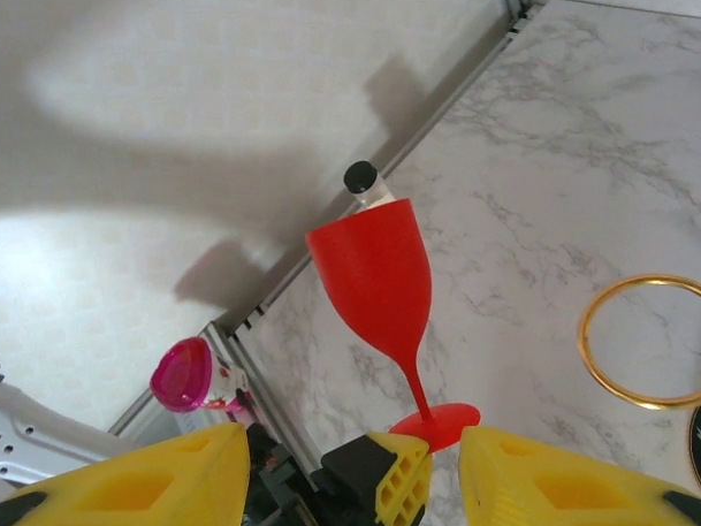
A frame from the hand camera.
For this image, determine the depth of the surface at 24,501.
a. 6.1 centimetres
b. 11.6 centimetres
a
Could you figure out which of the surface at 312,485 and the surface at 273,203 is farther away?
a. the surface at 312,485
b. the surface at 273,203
b
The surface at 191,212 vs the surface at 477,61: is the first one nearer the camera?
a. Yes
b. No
a
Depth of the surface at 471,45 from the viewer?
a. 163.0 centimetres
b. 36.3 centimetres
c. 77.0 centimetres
c
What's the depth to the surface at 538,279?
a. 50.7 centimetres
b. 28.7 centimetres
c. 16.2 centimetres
a
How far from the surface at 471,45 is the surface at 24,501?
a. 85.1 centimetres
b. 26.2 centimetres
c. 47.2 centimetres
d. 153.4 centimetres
a
